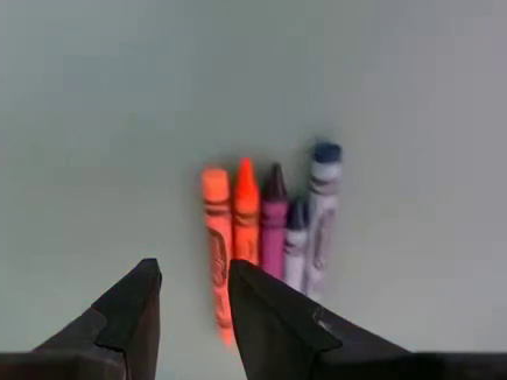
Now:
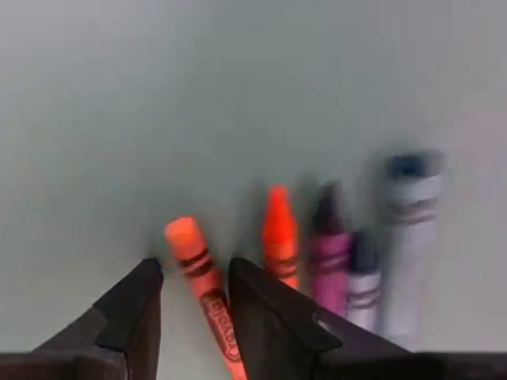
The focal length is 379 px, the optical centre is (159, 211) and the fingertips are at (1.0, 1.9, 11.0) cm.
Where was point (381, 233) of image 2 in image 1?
[308, 200]
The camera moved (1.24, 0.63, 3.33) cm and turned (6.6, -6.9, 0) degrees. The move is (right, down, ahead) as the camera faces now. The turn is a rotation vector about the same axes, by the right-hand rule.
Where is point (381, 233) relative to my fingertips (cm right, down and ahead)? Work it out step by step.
Match in image 1: (308, 200)
Lens distortion: small
Without the rotation = (308, 200) rotated by (-6.6, 6.9, 0) degrees = (364, 244)
Disparity in x = 364 - 381 = -17 px
Pixels from centre = 364 - 159 = 205 px
Depth = (focal length * move right - pixels from centre * move ahead) / disparity = (379 * 1.24 - 205 * 3.33) / (-17) = (469.96 - 682.65) / (-17) = -212.69 / (-17) = 12.5 cm
Right of the camera = (x - centre x) * depth / focal length = (381 - 159) * 12.5 / 379 = 7.3 cm
Down from the camera = (y - centre y) * depth / focal length = (233 - 211) * 12.5 / 379 = 0.7 cm
Offset = (right, down, depth) - fingertips = (7.3, 0.7, 12.5) - (1.0, 1.9, 11.0) = (6.3, -1.2, 1.5) cm
Between the fingers? no
